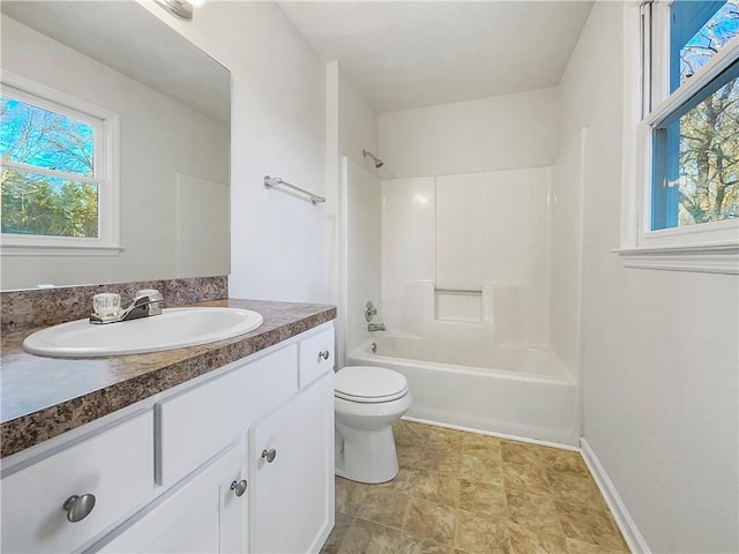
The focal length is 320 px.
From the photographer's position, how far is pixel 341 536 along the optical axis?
4.01 ft

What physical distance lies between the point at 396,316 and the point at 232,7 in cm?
231

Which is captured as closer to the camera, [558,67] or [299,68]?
[299,68]

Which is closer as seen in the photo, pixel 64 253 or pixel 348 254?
pixel 64 253

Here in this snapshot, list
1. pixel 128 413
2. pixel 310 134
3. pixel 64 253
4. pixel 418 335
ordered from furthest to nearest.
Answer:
pixel 418 335, pixel 310 134, pixel 64 253, pixel 128 413

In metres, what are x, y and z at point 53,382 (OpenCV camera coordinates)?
(-0.44, 0.15, 0.45)

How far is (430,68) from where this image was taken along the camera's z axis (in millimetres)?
2229

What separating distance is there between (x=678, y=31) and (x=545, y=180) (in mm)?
1431

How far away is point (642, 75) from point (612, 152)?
296 millimetres

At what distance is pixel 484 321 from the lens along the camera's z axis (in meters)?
2.62

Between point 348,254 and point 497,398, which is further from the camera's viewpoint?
point 348,254

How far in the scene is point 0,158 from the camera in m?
0.71

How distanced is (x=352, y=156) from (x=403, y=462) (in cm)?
206

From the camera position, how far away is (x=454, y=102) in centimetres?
272

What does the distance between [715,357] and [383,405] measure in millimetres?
1108

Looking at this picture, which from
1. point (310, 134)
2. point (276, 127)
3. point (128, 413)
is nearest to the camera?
point (128, 413)

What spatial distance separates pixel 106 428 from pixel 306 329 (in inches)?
20.5

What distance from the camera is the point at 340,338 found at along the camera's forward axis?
7.19ft

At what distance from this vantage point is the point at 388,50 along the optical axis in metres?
2.02

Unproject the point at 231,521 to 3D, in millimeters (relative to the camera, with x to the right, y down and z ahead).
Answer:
(-294, 520, 680)

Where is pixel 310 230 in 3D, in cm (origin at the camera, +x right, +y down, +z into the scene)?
(-38, -30, 202)

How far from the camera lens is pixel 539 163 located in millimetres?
2531

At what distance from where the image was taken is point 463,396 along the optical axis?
1.99 m
